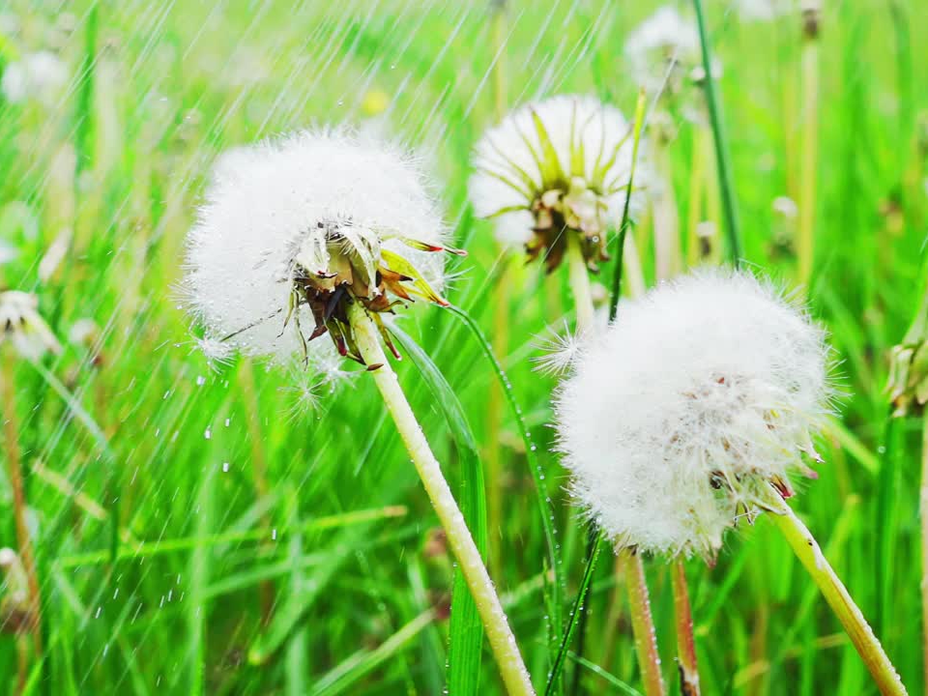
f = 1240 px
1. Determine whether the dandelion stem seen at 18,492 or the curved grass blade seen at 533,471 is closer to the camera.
The curved grass blade
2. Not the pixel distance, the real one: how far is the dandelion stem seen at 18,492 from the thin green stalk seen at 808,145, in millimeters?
~234 millimeters
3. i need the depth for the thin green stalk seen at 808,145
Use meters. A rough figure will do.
~0.35 meters
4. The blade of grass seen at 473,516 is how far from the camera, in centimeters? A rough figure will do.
~19 centimeters
